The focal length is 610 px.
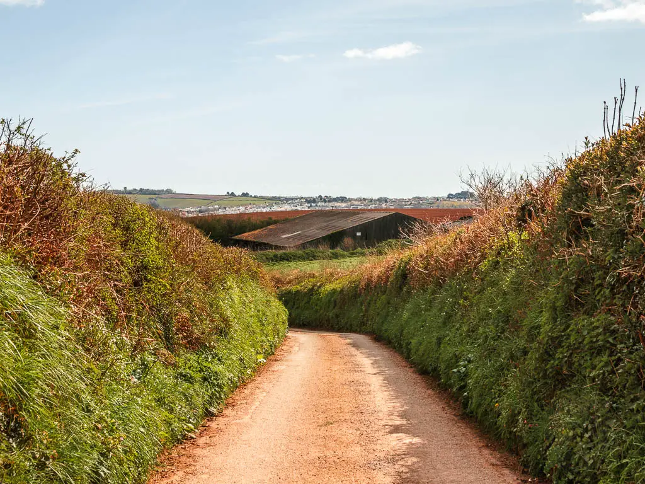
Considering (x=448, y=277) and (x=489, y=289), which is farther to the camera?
(x=448, y=277)

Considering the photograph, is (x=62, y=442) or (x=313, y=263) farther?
(x=313, y=263)

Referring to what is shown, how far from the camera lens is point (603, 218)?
22.5 feet

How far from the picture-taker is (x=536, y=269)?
934 cm

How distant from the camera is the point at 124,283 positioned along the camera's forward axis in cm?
899

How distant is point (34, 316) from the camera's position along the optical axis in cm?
528

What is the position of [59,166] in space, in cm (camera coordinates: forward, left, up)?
(786, 338, 97)

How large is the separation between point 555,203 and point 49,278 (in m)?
7.58

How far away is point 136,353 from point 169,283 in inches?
110

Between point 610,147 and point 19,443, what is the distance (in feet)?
24.4

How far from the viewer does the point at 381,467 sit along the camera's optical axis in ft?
23.8

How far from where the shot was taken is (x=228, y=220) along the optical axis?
68375mm

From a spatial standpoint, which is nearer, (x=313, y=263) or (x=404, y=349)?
(x=404, y=349)

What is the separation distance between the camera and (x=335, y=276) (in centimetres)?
4144

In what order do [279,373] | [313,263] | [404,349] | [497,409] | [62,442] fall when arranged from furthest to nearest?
[313,263]
[404,349]
[279,373]
[497,409]
[62,442]

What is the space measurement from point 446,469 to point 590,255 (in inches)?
118

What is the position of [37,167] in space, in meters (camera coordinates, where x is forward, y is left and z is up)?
(7.10, 3.31, 0.86)

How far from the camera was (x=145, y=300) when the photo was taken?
10016 mm

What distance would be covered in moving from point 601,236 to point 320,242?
51.8 m

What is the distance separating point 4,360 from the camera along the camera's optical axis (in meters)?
4.69

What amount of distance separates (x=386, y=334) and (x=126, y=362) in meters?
16.2

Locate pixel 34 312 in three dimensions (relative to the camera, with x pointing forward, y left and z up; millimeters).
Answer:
(5363, 2530, -622)

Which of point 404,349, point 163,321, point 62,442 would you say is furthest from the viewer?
point 404,349
